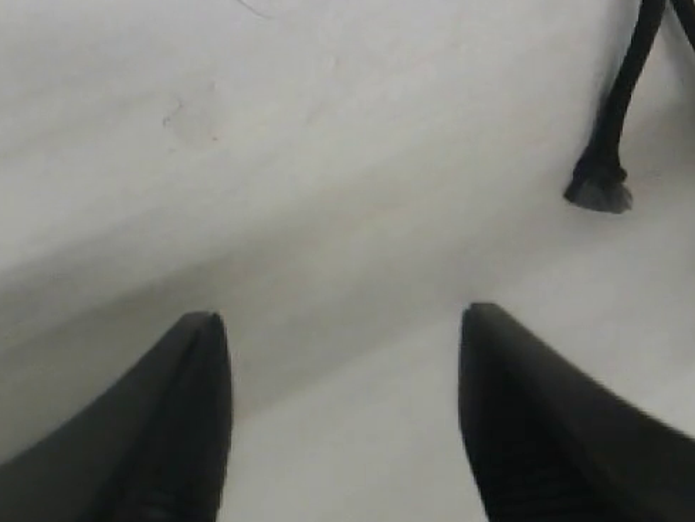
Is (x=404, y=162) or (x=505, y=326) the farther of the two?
(x=404, y=162)

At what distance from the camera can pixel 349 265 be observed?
217mm

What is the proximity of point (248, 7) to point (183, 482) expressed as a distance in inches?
5.33

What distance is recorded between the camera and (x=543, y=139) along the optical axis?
230 mm

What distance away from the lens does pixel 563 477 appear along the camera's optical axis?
0.248 ft

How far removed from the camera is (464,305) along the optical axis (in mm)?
236

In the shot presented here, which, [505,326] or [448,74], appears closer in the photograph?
[505,326]

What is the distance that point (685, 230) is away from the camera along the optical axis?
0.855 ft

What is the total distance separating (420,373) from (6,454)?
0.409 ft

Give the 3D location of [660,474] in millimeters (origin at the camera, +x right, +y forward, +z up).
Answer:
(29, 68, -20)

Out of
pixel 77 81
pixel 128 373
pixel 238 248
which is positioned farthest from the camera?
pixel 238 248

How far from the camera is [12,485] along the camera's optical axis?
68mm

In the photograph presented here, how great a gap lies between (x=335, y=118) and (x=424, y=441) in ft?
0.376

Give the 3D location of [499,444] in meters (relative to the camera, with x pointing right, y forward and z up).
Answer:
(0.021, 0.101, -0.026)

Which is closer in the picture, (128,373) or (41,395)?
(128,373)

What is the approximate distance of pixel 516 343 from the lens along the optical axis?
10.2 centimetres

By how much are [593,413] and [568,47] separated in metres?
0.172

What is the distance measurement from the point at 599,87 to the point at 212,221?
0.446ft

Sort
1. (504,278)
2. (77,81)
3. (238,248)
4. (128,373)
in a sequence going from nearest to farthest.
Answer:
(128,373) → (77,81) → (238,248) → (504,278)

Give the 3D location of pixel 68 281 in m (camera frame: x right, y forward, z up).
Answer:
(-0.075, 0.189, -0.005)

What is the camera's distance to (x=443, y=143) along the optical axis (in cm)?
21.8

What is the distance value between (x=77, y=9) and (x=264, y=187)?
2.66 inches

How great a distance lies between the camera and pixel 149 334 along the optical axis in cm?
20.0
